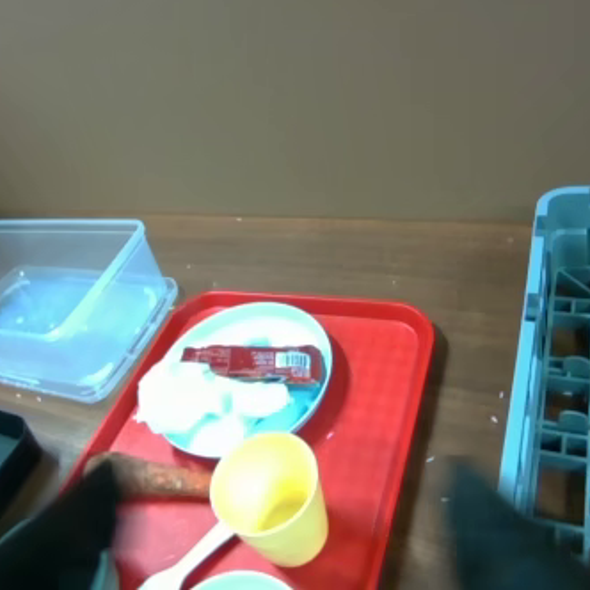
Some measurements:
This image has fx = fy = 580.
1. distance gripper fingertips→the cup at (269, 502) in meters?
approx. 0.370 m
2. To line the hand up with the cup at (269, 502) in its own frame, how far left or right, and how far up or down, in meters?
left: 0.010 m, down: 0.271 m
